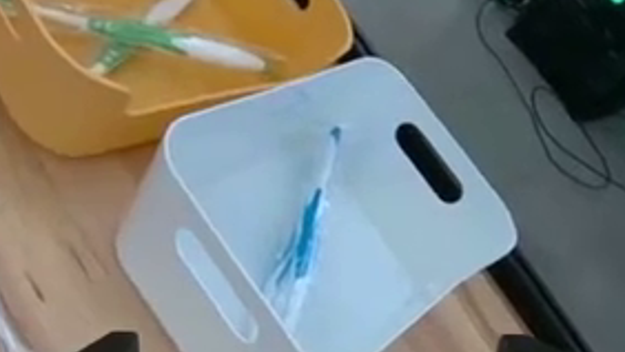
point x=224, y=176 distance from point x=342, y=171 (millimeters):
93
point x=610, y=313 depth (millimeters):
2298
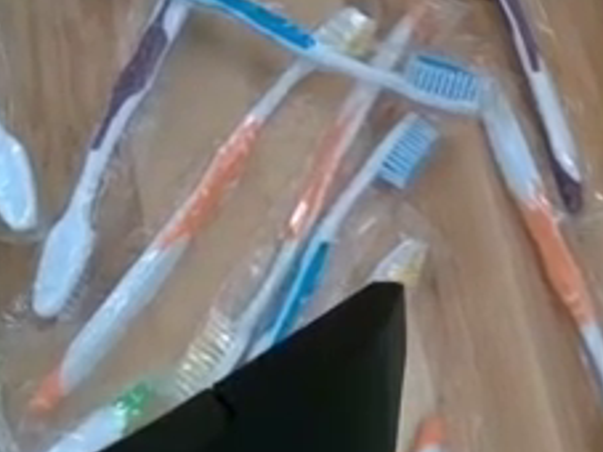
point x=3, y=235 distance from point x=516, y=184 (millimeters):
180
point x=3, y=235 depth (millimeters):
295
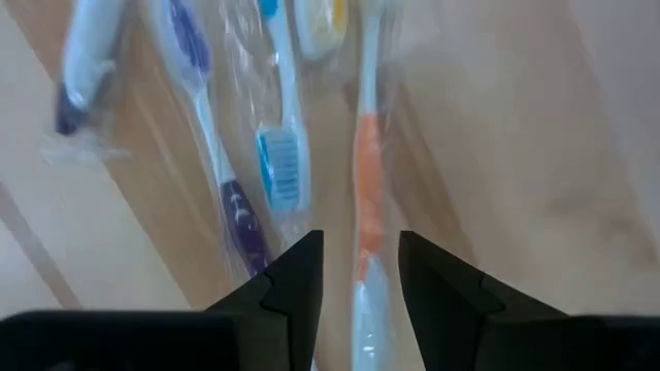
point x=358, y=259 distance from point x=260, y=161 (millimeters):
52
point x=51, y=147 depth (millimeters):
117
